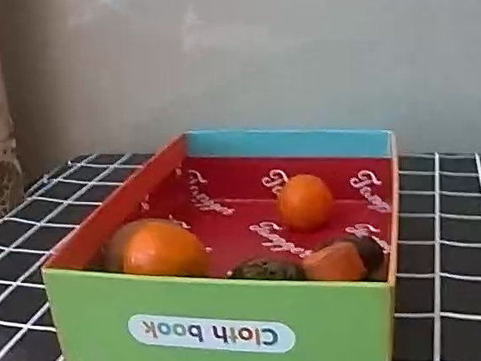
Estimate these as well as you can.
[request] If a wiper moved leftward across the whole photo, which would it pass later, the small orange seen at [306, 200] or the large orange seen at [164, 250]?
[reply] The large orange
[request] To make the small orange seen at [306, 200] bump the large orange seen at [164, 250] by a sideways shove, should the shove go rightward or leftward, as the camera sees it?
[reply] Leftward
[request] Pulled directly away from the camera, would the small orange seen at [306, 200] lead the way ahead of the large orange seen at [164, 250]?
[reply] Yes
